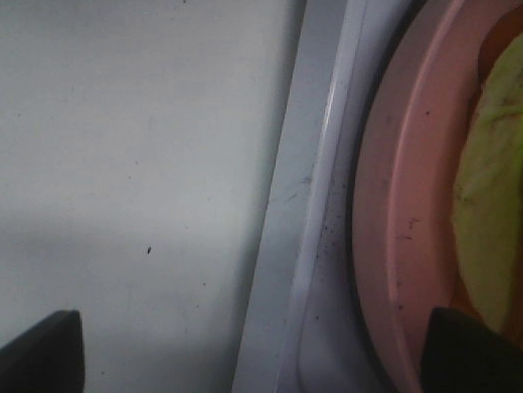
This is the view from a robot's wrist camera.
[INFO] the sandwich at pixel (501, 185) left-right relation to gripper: right
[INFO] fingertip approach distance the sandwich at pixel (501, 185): 0.083 meters
